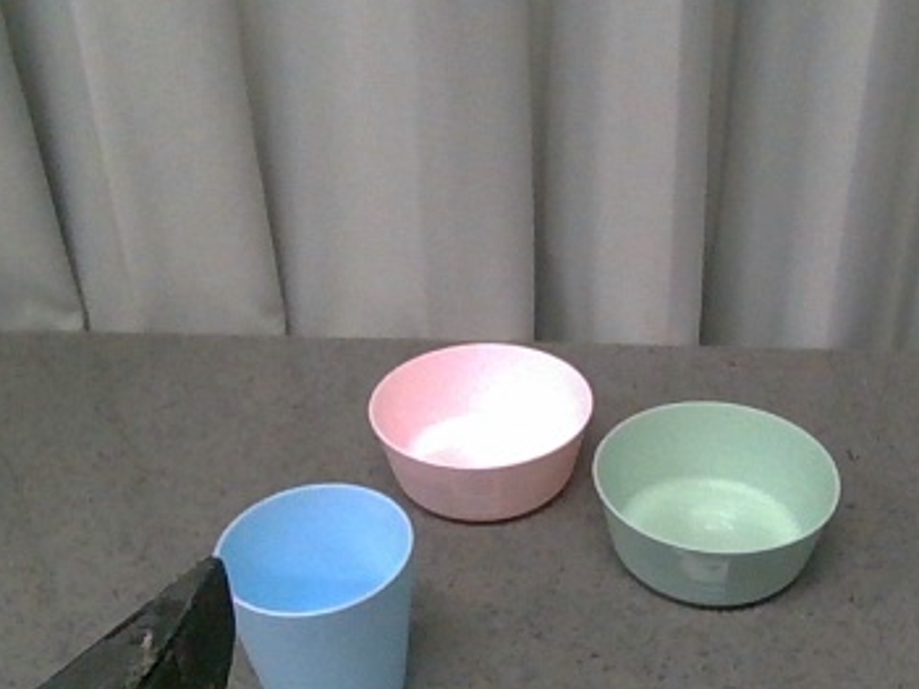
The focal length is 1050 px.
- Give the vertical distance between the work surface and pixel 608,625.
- It's 0.0 cm up.
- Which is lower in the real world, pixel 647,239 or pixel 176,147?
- Pixel 647,239 is lower.
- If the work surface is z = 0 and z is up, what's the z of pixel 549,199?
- It's 9.3 cm up.
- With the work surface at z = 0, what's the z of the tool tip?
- I'd estimate 28.2 cm.
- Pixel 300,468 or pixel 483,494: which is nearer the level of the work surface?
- It's pixel 300,468.
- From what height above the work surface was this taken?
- The camera is at 35.2 cm.
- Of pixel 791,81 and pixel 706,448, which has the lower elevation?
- It's pixel 706,448.
